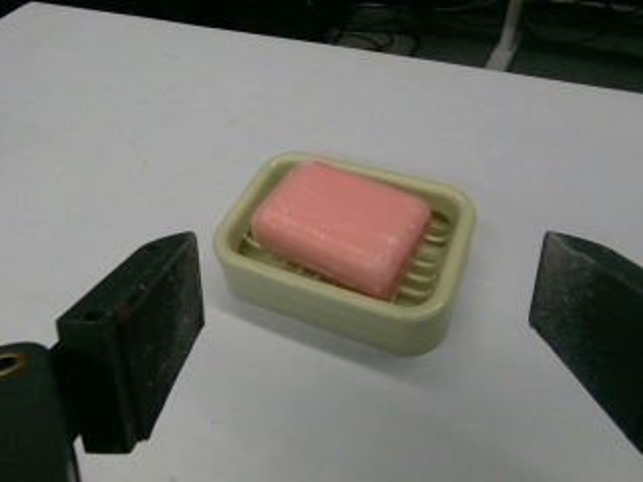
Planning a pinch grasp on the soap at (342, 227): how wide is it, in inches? 3.0 inches
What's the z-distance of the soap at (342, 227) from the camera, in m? 0.203 metres
